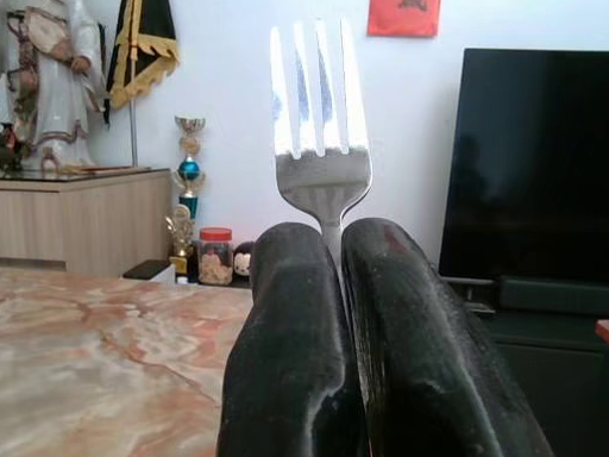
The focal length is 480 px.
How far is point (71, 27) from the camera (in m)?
1.32
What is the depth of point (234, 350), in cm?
7.4
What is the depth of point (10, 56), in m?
1.29
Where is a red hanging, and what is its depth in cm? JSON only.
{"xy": [401, 11], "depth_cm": 132.4}
